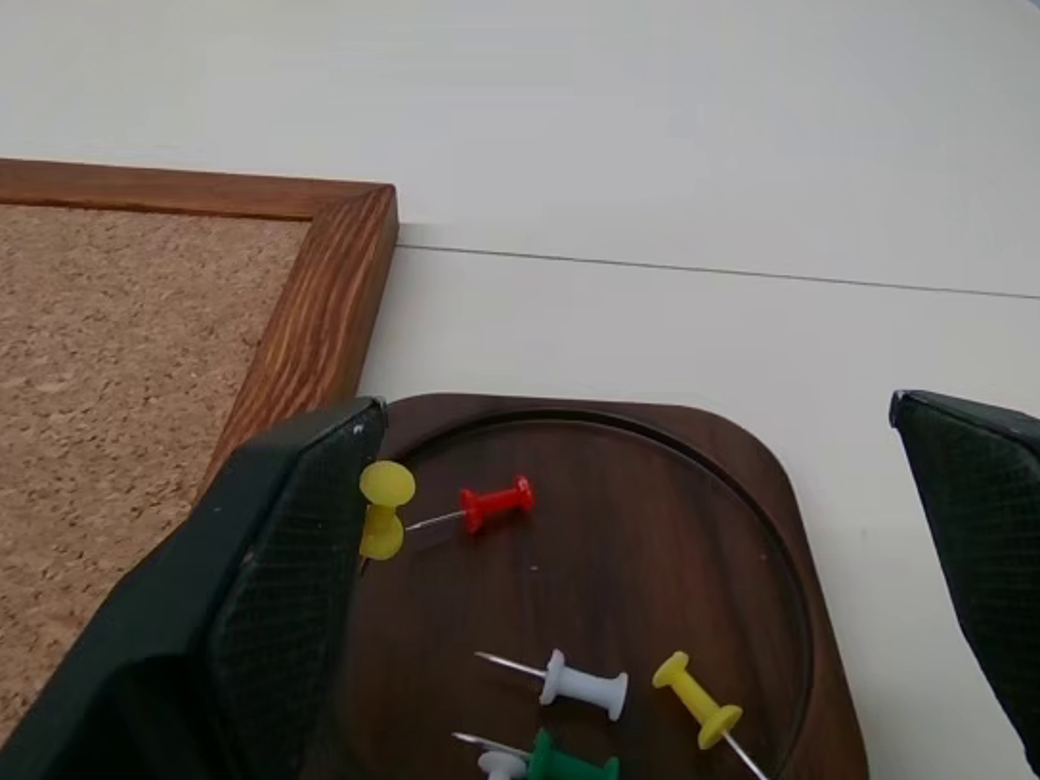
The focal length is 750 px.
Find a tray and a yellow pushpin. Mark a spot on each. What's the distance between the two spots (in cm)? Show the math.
Tray: pixel (660, 543), depth ≈ 14.0 cm
Yellow pushpin: pixel (389, 486), depth ≈ 9.4 cm
Offset in the image plane ≈ 4.4 cm
Depth offset = 14.0 − 9.4 = 4.6 cm
Total distance = √(offset in the image plane² + depth offset²) = √(4.4² + 4.6²) = 6.4 cm
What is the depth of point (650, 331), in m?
0.194
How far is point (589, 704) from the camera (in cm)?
11.8
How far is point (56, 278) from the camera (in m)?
0.170
